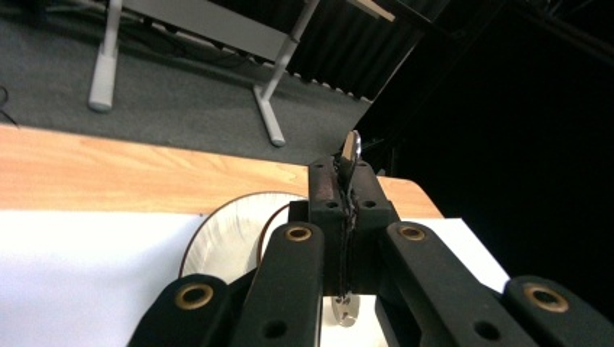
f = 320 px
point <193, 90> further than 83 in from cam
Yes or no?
No.
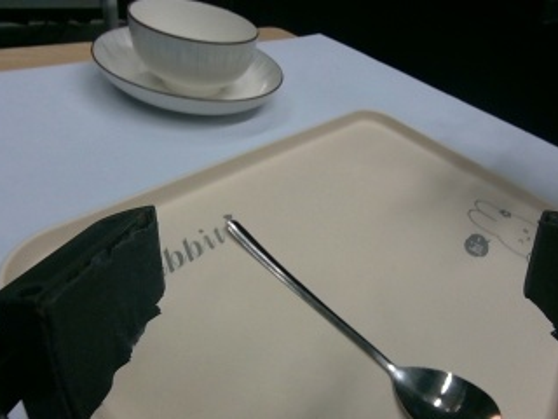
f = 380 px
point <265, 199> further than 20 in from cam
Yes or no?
No.
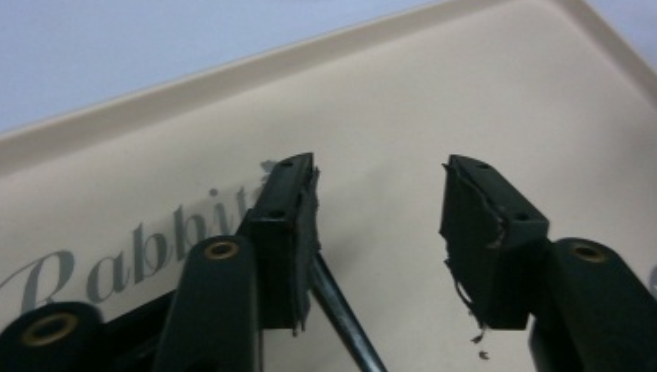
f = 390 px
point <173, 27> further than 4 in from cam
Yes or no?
Yes.
